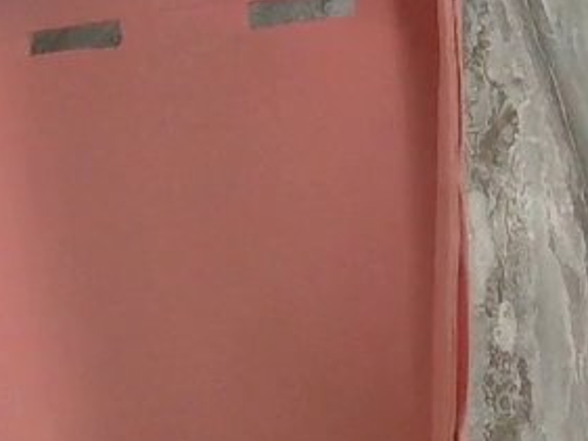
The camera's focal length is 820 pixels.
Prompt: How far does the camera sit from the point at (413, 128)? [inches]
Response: It's roughly 5.3 inches from the lens.

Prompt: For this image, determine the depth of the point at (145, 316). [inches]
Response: Roughly 6.0 inches from the viewpoint.

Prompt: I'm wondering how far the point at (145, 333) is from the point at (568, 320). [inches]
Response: It's about 7.7 inches.

